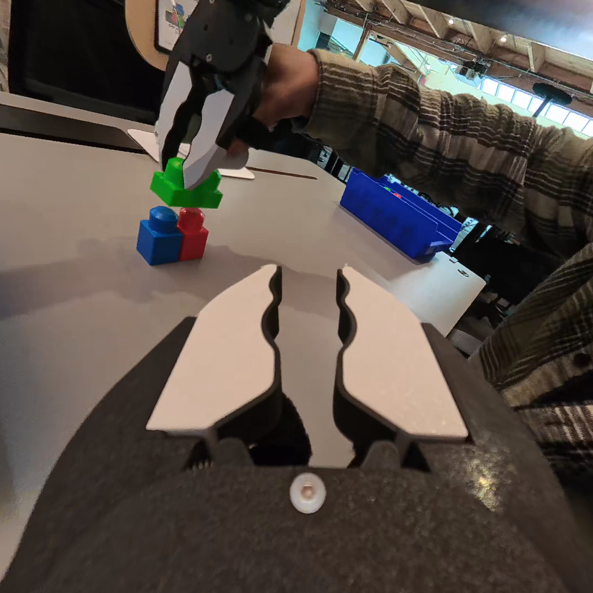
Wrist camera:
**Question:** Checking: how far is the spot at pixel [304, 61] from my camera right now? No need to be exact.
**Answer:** Approximately 27 cm.

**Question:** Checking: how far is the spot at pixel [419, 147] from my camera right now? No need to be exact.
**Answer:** Approximately 32 cm.

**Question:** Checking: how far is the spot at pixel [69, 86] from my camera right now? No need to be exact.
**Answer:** Approximately 102 cm.

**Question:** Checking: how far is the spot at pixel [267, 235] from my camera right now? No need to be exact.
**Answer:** Approximately 49 cm.

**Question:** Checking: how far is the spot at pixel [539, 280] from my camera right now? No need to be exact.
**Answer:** Approximately 181 cm.

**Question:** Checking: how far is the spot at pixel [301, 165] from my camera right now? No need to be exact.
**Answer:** Approximately 99 cm.

